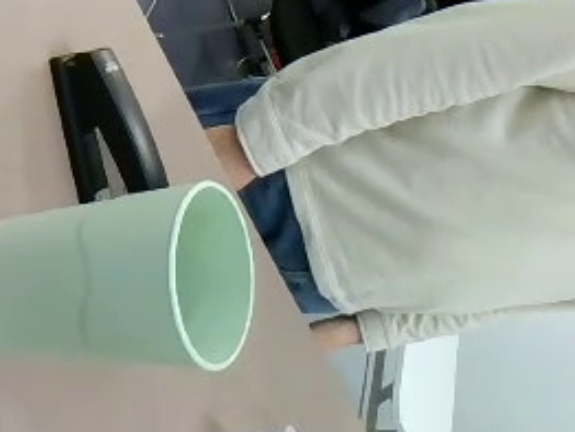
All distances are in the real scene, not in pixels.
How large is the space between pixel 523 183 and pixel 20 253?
24.43 inches

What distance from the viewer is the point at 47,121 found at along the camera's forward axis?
506 mm

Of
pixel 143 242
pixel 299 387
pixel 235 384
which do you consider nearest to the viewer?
pixel 143 242

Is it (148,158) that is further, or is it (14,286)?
(148,158)

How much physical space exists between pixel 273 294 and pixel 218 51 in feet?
7.284

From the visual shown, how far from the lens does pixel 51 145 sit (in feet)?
1.671

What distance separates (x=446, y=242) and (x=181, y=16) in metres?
2.023

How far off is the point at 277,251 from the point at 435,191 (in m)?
0.217

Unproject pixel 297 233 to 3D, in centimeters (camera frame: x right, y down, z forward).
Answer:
(1.2, 2.0, 96.2)

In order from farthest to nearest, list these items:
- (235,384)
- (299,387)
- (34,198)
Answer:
(299,387), (235,384), (34,198)

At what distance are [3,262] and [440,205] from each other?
601mm

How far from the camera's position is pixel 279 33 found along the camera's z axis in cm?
232.1

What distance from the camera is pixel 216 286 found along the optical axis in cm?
40.7

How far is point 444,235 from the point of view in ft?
2.950

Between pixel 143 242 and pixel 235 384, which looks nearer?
pixel 143 242

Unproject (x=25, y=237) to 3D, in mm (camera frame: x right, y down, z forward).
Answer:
(-126, 7, 368)

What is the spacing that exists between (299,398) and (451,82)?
398mm

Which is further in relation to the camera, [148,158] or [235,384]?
[235,384]

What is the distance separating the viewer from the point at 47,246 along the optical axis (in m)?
0.358

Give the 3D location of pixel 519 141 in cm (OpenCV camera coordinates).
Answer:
(24.8, -8.6, 83.4)

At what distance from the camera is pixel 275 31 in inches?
91.35

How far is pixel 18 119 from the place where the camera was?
479 mm

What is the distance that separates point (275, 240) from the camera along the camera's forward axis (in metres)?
0.974
